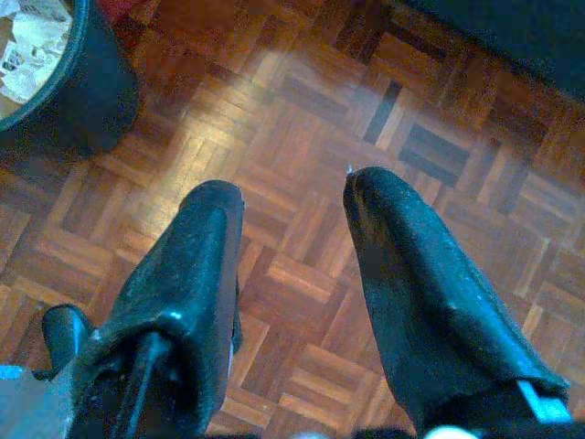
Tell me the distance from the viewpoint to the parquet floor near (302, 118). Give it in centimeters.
65.5 centimeters
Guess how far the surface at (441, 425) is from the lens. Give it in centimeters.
6.5 centimeters
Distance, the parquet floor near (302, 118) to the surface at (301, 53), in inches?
4.6 inches
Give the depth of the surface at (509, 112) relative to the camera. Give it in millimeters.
694 millimeters
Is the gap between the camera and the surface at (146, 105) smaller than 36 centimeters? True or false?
false
